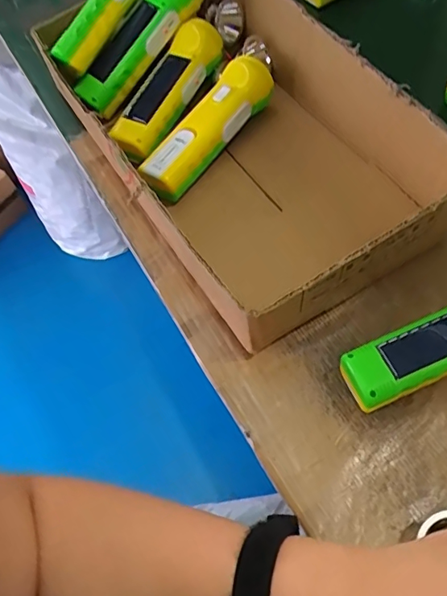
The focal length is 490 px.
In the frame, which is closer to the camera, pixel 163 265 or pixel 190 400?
pixel 163 265

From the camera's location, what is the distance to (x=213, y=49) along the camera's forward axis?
20.86 inches

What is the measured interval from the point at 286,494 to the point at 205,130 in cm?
32.7

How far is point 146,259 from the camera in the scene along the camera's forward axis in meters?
0.441

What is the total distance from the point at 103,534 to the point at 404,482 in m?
0.197

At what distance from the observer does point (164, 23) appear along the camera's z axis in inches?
20.01

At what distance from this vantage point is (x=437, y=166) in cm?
39.9

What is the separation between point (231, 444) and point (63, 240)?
84.3 cm

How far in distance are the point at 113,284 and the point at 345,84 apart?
3.563ft

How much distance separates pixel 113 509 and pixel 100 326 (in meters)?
1.340

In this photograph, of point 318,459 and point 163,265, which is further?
point 163,265

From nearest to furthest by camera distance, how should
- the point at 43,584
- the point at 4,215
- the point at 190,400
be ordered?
the point at 43,584
the point at 4,215
the point at 190,400

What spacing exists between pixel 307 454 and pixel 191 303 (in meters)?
0.153

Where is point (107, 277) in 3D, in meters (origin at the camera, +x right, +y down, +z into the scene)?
(-0.325, -0.058, 1.421)

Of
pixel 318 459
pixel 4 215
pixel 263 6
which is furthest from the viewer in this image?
pixel 4 215

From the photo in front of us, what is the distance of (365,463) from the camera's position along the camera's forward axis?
33.3 cm

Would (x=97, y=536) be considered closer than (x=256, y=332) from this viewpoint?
Yes

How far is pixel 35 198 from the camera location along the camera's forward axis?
1.221m

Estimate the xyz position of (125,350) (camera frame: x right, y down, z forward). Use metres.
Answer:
(-0.321, 0.174, 1.645)

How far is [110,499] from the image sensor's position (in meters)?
0.311

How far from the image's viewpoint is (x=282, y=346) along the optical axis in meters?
0.387

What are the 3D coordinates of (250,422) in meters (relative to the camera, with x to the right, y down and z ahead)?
(0.020, 0.091, 0.358)

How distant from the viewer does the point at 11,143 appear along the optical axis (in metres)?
1.265
